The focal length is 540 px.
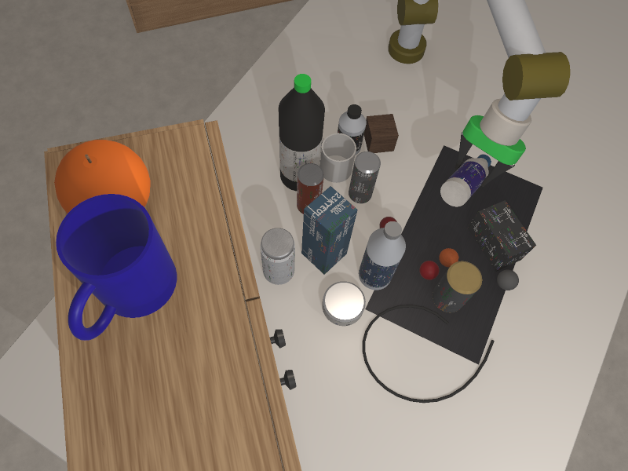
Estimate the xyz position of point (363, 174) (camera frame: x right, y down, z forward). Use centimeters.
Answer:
(10.1, -12.3, 108.2)

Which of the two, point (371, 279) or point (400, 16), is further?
point (400, 16)

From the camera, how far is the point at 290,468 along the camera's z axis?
435 millimetres

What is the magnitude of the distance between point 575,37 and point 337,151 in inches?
30.05

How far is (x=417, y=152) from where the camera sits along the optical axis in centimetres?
125.9

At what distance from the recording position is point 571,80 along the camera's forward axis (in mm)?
1376

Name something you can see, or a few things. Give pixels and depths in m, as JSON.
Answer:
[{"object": "box", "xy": [501, 235], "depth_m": 1.085}, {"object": "can", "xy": [457, 286], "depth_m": 0.987}]

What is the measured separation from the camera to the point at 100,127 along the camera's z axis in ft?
7.308

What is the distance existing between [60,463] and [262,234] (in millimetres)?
1124

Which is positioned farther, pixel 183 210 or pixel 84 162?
pixel 183 210

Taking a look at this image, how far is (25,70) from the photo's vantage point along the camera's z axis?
2.340 meters

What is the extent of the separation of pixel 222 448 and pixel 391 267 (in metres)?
0.612

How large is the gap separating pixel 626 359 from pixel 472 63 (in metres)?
1.239

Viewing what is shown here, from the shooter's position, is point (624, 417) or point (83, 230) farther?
point (624, 417)

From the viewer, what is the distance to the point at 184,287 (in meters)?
0.497

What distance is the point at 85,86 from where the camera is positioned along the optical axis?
231.5cm

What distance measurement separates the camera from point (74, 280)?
0.496 m

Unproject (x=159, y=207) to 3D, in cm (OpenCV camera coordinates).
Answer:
(-15.3, -2.8, 53.2)
